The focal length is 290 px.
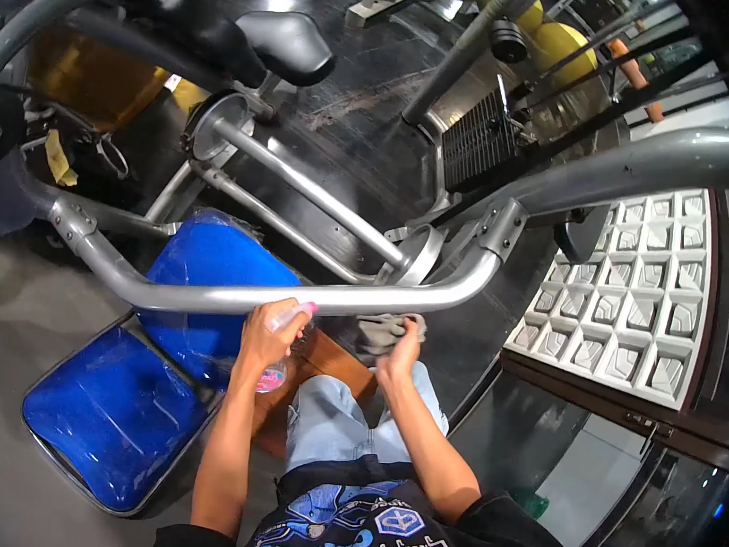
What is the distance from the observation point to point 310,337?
840 mm

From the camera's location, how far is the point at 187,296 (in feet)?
1.54

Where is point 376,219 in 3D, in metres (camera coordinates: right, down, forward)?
(0.051, -0.222, 1.180)

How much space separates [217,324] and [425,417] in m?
0.49

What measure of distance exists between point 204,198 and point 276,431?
92.6 cm

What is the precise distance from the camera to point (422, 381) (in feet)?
2.33

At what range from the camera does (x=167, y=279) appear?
0.59 m

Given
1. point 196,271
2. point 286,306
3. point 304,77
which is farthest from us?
point 304,77

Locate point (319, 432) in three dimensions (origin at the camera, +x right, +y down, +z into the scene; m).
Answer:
(-0.088, 0.335, 0.539)

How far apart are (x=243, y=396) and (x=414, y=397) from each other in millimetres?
246

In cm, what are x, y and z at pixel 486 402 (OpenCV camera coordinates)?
(72.3, 73.5, 146.3)

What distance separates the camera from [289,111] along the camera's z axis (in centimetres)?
107.8

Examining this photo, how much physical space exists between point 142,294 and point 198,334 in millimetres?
201

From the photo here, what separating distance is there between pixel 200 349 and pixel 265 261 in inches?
11.22

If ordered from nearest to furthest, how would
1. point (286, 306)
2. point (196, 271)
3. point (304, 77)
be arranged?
point (286, 306) → point (196, 271) → point (304, 77)

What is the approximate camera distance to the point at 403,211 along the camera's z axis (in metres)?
1.21

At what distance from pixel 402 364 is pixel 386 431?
226mm

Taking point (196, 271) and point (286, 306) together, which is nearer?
point (286, 306)

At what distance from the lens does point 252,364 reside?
0.34 m

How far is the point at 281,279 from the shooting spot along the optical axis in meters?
0.70

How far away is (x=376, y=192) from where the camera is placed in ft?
3.87
